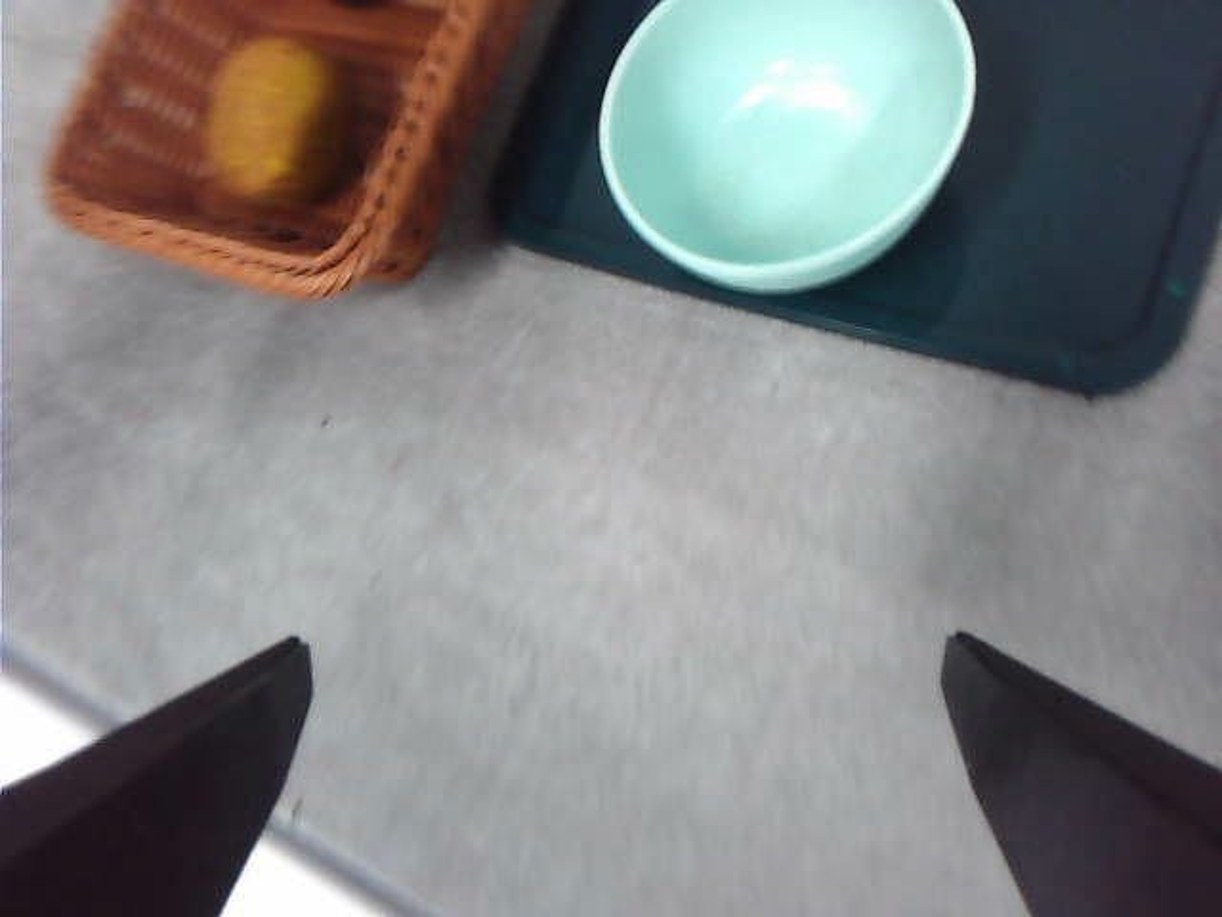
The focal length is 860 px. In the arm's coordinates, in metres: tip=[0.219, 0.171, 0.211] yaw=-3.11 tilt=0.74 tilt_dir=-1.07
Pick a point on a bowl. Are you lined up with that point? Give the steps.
Bowl: at (787, 134)
Going straight down, the gripper lands at: (835, 689)
Gap right in the picture ≈ -0.005 m
Gap up in the picture ≈ 0.204 m
Picture right, in the arm's axes = (cos(yaw), sin(yaw)) = (cos(-3.11), sin(-3.11)) = (-1.000, -0.032)
Picture up, in the arm's axes = (-sin(yaw), cos(yaw)) = (0.032, -1.000)
Move = gap right × picture right + gap up × picture up = -0.005 × (-1.000, -0.032) + 0.204 × (0.032, -1.000) = (0.012, -0.204) m
Goal = tip + move = (0.219, 0.171) + (0.012, -0.204) = (0.231, -0.033) m
Length of the move = √(0.012² + (-0.204)²) = 0.204 m
Lined up (within 0.02 m)? 0.204 ≥ 0.02, so no
